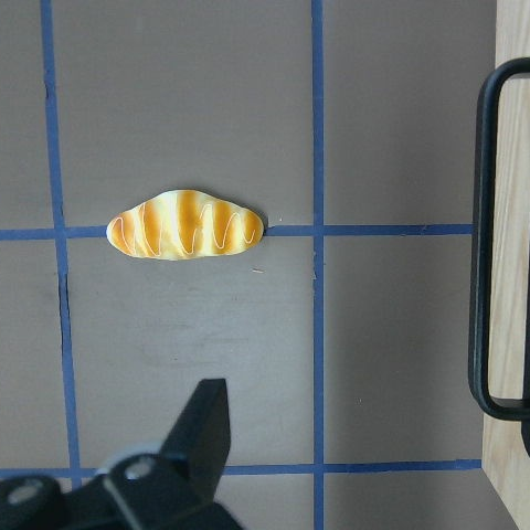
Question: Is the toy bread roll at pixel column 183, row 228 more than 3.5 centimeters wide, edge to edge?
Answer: yes

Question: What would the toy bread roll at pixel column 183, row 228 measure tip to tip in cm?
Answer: 14.5 centimeters

